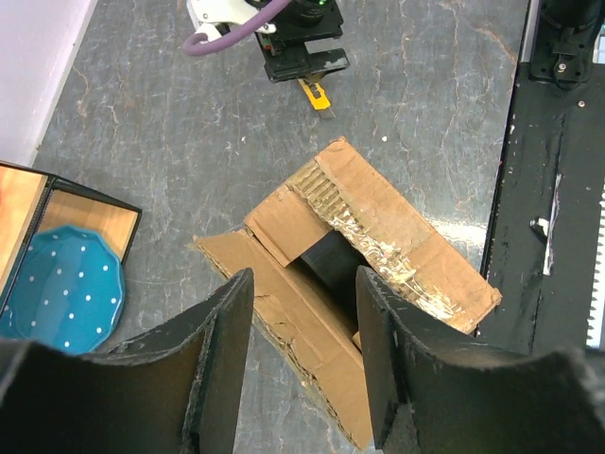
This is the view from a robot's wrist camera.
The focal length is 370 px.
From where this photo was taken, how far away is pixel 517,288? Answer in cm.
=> 43.9 centimetres
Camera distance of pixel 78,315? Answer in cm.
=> 50.9 centimetres
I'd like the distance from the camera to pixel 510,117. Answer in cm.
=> 48.5 centimetres
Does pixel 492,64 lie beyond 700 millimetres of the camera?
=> No
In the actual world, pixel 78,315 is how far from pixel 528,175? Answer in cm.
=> 62.6 centimetres
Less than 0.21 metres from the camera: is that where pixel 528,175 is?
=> No
